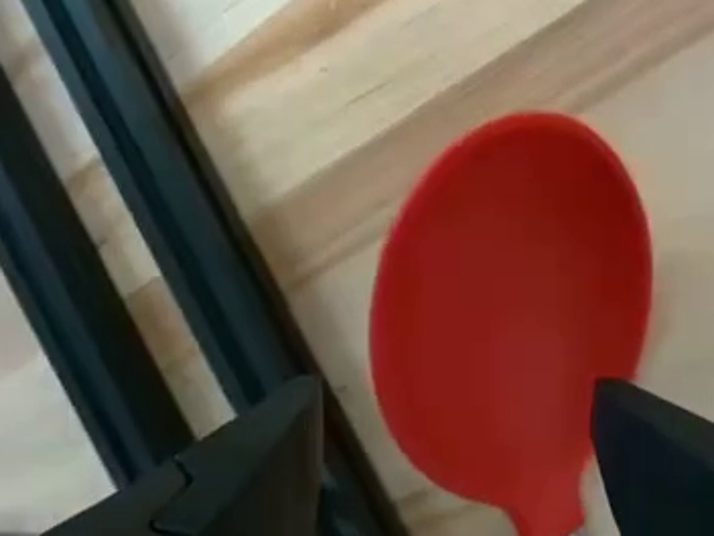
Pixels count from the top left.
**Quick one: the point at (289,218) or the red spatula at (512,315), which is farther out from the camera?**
Looking at the red spatula at (512,315) and the point at (289,218), the one further back is the point at (289,218).

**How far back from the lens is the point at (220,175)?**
The camera's distance to the point at (220,175) comes out to 21.3cm.

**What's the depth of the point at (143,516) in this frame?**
The picture puts the point at (143,516) at a depth of 6.2cm.

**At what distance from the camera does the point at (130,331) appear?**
Along the camera's viewing axis, the point at (130,331) is 23.0cm out.

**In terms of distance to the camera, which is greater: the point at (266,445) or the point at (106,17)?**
Checking the point at (266,445) against the point at (106,17), the farther from the camera turns out to be the point at (106,17).

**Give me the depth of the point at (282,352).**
The depth at the point at (282,352) is 20.0cm.

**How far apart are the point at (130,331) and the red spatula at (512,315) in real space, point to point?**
Straight-line distance, the point at (130,331) to the red spatula at (512,315): 14.0cm.

